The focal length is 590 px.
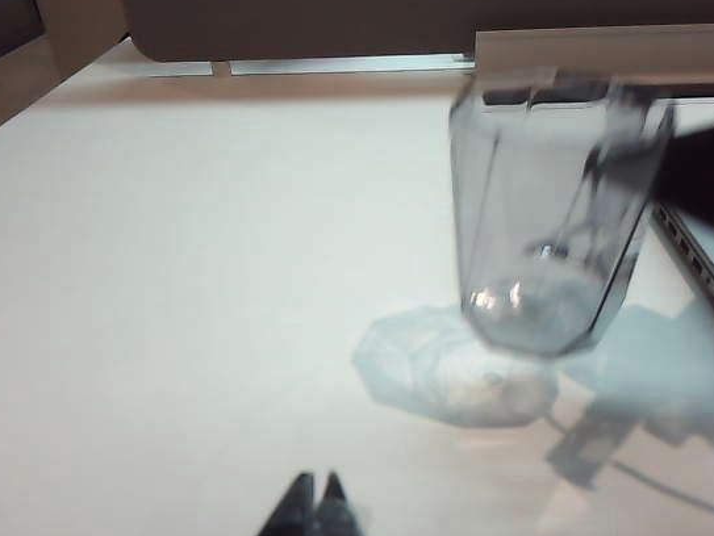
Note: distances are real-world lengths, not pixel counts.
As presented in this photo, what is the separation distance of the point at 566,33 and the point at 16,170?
599mm

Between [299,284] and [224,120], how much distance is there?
0.334 meters

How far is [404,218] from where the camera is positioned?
454 millimetres

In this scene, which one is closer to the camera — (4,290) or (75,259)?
(4,290)

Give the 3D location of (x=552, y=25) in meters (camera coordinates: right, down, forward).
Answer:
(0.234, -0.290, 0.703)

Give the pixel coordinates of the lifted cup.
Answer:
[543, 221]

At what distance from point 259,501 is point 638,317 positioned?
0.231 meters

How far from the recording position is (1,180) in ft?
1.827

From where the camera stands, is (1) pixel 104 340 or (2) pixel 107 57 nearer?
(1) pixel 104 340

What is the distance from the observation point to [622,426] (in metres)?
0.278

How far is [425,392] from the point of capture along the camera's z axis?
0.305 meters

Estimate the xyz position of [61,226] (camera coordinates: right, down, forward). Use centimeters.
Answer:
(-23.1, -3.3, 47.7)

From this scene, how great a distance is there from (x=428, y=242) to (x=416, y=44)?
0.403 m

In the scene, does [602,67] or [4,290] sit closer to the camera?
[4,290]

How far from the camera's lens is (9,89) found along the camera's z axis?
2.927m

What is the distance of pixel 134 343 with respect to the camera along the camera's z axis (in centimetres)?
35.3

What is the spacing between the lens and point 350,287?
1.265 feet

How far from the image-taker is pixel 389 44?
736mm
